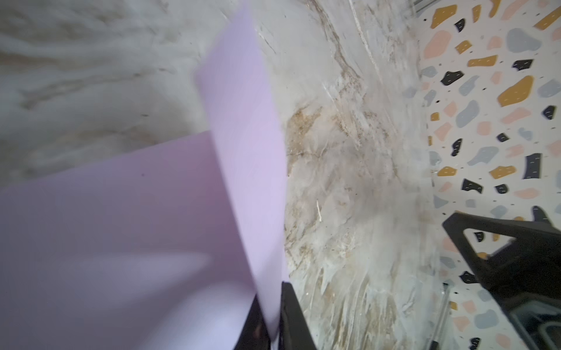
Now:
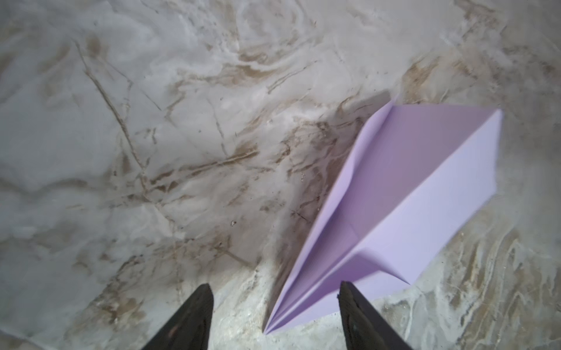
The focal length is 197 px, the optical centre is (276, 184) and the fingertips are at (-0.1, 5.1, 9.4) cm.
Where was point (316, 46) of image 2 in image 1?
[164, 44]
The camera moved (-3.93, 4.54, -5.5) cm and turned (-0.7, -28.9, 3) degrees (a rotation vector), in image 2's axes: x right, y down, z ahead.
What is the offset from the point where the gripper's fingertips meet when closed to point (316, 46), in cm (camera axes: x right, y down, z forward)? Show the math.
Match in image 1: (164, 44)
Lens distortion: small
Without the rotation = (164, 44) rotated by (0.7, 28.9, -3) degrees = (267, 63)
Parallax in x = 267 - 316 = -49 px
Pixels from centre = 267 - 276 = -9 px
Depth = (focal length × move right - pixels from centre × move ahead) / parallax = (197 × (-3.93) - (-9) × (-5.5)) / (-49) = (-774.21 - 49.5) / (-49) = -823.71 / (-49) = 16.8 cm
Right of the camera ≈ 3.4 cm
Down from the camera ≈ -11.0 cm
Offset = (right, down, depth) - fingertips = (3.4, -11.0, 16.8) - (-0.1, 5.1, 9.4) = (3.5, -16.1, 7.4) cm
If I closed now, would that point be between the fingertips? no
